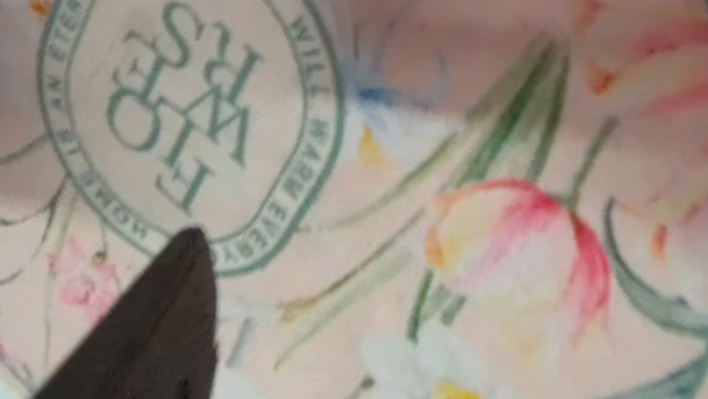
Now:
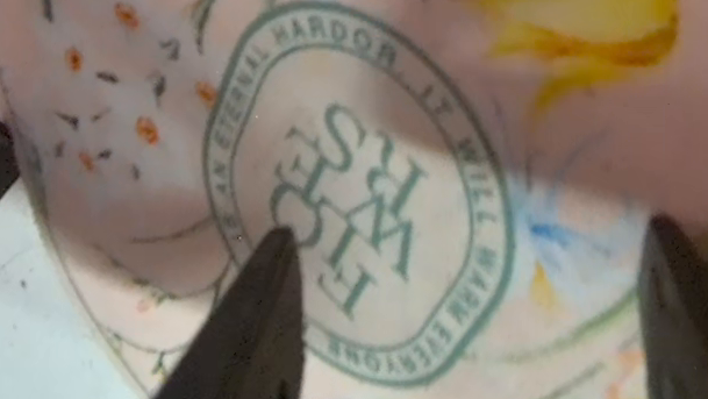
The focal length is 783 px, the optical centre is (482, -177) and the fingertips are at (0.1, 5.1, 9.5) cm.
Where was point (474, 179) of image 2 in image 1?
[307, 56]
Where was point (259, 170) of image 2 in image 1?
[96, 78]
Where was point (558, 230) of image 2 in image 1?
[383, 92]
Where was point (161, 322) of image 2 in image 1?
out of view
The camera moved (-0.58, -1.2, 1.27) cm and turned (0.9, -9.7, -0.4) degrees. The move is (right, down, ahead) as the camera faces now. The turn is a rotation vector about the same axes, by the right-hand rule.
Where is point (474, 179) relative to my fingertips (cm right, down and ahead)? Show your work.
In image 1: (307, 56)
Lens distortion: small
With the camera's turn undone = (307, 56) rotated by (-0.9, 9.7, 0.4) degrees = (440, 63)
Shift in y = 63 - 179 = -116 px
Pixels from centre = 63 - (-177) = 240 px
Depth = (focal length × move down - pixels from centre × move ahead) / shift = (783 × (-1.2) - 240 × 1.27) / (-116) = (-939.6 - 304.8) / (-116) = -1244.4 / (-116) = 10.7 cm
Right of the camera ≈ -0.1 cm
Down from the camera ≈ 4.5 cm
From the fingertips = (right, down, depth) - fingertips = (-0.1, 4.5, 10.7) - (0.1, 5.1, 9.5) = (-0.2, -0.6, 1.2) cm
Between the fingers? maybe
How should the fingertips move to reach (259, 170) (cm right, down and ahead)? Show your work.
In image 1: (96, 78)
Lens distortion: small
With the camera's turn undone = (96, 78) rotated by (-0.9, 9.7, 0.4) degrees = (246, 73)
Shift in y = 73 - 170 = -97 px
Pixels from centre = 73 - (-177) = 250 px
Depth = (focal length × move down - pixels from centre × move ahead) / shift = (783 × (-1.2) - 250 × 1.27) / (-97) = (-939.6 - 317.5) / (-97) = -1257.1 / (-97) = 13.0 cm
Right of the camera ≈ -3.7 cm
Down from the camera ≈ 5.4 cm
From the fingertips = (right, down, depth) - fingertips = (-3.7, 5.4, 13.0) - (0.1, 5.1, 9.5) = (-3.8, 0.3, 3.5) cm
Between the fingers? no
